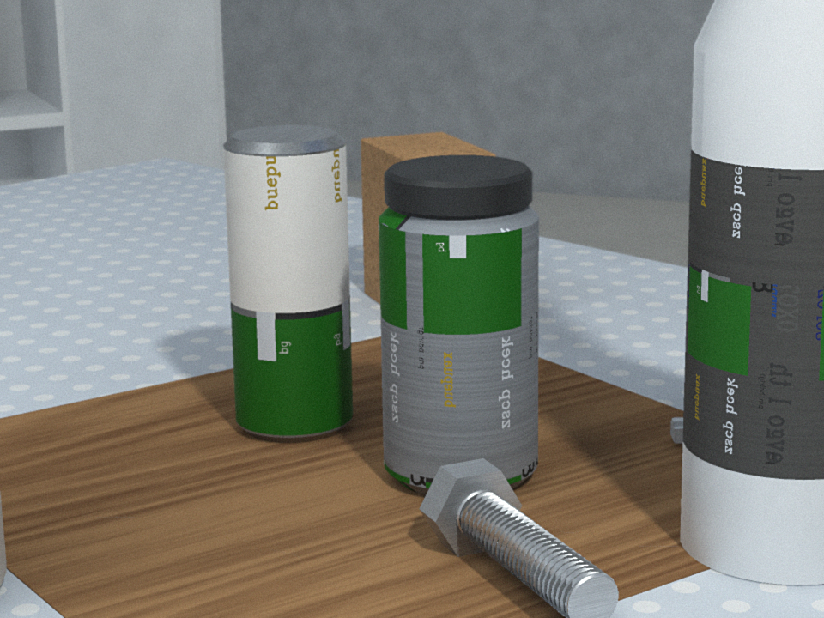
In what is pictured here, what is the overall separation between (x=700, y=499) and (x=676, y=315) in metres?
0.332

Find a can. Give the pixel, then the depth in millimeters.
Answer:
(289, 281), 740 millimeters

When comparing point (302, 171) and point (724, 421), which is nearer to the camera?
point (724, 421)

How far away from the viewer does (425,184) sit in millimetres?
663

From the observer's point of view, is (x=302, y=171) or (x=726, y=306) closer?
(x=726, y=306)

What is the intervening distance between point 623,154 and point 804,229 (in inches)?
151.03

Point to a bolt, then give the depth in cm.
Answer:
(516, 542), 60.1 cm

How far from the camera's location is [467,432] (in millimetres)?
684

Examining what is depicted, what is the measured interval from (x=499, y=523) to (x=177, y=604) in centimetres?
11.7

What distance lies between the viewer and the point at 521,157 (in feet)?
14.702

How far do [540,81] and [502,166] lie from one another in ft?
12.360

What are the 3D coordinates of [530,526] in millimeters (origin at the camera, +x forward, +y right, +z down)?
(607, 42, 76)

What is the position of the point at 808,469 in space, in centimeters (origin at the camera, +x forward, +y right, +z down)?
(60.3, 13.8, 5.6)

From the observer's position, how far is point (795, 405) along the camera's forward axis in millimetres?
597

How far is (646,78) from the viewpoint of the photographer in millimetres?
4305

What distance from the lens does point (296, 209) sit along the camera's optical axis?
73.2 cm

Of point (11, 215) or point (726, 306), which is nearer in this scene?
point (726, 306)

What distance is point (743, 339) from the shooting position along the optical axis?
599mm

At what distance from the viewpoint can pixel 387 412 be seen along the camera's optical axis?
703mm
